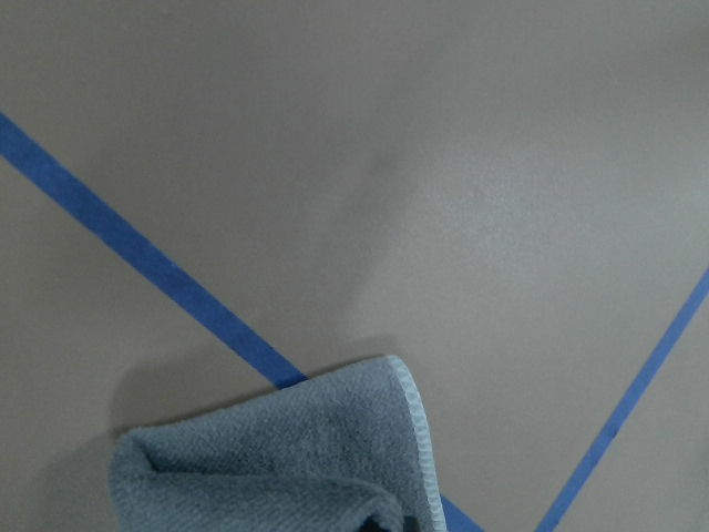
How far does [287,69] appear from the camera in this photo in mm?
193

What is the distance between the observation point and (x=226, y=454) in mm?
185

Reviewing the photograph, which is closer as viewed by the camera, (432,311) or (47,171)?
(47,171)

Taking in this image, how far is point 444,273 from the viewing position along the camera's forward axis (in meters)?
0.22

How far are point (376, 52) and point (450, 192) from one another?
2.53 inches

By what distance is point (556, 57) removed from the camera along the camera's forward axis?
0.24 metres

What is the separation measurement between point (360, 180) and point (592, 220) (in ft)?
0.40

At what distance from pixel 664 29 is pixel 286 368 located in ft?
0.82

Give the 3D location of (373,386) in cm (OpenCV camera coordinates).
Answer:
(0.8, 4.8, 20.7)

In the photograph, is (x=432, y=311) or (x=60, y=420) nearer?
(x=60, y=420)

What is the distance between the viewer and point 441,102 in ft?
0.71

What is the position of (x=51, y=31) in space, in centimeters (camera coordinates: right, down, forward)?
(-9.8, -7.7, 16.5)

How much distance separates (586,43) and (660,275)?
0.12 meters

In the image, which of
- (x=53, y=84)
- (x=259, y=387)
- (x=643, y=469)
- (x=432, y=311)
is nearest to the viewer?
(x=53, y=84)

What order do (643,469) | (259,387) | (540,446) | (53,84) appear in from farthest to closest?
(643,469) → (540,446) → (259,387) → (53,84)

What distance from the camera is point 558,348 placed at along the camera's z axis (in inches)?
9.65

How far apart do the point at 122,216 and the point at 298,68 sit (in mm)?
84

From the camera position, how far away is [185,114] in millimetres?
181

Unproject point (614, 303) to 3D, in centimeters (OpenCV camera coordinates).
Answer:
(12.9, 1.7, 25.5)

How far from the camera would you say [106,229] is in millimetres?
174

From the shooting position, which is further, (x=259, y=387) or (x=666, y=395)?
(x=666, y=395)

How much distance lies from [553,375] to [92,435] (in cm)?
19.7

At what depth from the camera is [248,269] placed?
0.630ft
